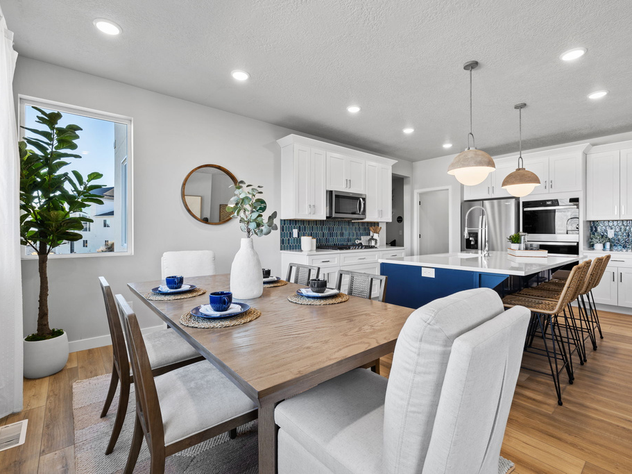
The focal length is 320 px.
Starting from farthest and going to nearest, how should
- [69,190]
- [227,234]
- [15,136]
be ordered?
[227,234], [69,190], [15,136]

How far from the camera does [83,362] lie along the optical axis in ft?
9.00

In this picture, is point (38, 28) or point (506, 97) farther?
point (506, 97)

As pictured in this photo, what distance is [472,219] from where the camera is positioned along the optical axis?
5.73 metres

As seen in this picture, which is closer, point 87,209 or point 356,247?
point 87,209

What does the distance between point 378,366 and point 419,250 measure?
4.94m

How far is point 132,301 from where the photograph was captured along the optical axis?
10.7ft

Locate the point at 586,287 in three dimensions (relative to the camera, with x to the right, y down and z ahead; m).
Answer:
(2.35, 0.44, 2.77)

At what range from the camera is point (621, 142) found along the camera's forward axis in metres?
4.35

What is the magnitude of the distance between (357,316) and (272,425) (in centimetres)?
59

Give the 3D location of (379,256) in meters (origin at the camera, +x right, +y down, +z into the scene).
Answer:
(1.04, 0.31, 5.21)

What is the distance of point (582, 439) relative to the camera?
1697 mm

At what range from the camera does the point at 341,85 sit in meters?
3.20

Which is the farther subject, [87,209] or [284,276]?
[284,276]

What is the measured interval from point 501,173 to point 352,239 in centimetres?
273

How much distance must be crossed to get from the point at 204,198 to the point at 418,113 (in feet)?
9.09

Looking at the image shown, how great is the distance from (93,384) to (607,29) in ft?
14.7

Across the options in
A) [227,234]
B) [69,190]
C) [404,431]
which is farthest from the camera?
[227,234]

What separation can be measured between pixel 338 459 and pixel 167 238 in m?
3.12

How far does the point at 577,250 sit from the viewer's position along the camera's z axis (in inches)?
182

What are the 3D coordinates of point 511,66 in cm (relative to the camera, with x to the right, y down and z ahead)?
(170, -148, 277)

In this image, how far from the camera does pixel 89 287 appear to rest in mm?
3015

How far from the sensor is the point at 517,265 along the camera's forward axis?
2642 mm
